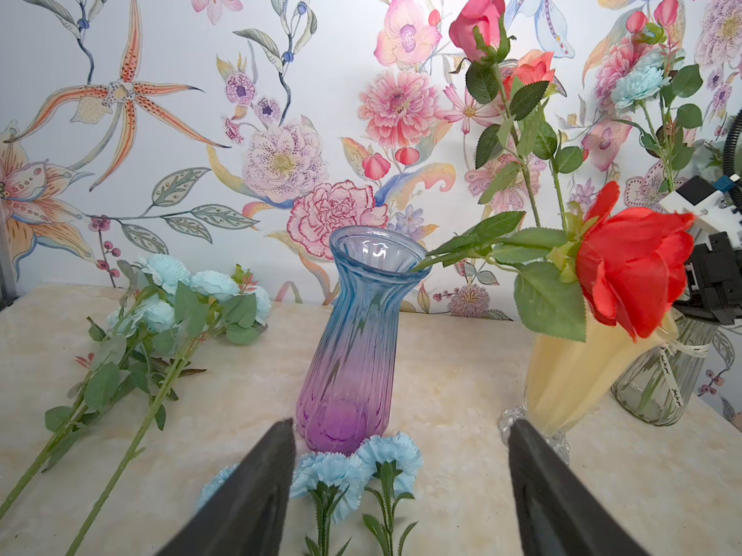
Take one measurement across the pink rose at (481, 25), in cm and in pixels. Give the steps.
Real size ≈ 4.5 cm
Edge pixels: (461, 10), (500, 40)
Size in pixels = √((500 − 461)² + (40 − 10)²) = 49 px
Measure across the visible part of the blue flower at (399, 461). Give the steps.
Real size ≈ 5.5 cm
Edge pixels: (372, 436), (416, 477)
Size in pixels = √((416 − 372)² + (477 − 436)²) = 60 px
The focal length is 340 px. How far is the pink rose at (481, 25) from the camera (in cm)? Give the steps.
Depth = focal length × real size ÷ size in pixels = 340 × 4.5 ÷ 49 = 31.2 cm
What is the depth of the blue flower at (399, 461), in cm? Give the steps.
Depth = focal length × real size ÷ size in pixels = 340 × 5.5 ÷ 60 = 31.2 cm
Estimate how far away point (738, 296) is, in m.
0.284
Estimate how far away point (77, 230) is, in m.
0.473
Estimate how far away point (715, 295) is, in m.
0.299
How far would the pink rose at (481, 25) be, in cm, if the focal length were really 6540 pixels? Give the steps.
Depth = focal length × real size ÷ size in pixels = 6540 × 4.5 ÷ 49 = 600.6 cm
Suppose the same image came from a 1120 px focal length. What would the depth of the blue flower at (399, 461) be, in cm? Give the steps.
Depth = focal length × real size ÷ size in pixels = 1120 × 5.5 ÷ 60 = 102.7 cm
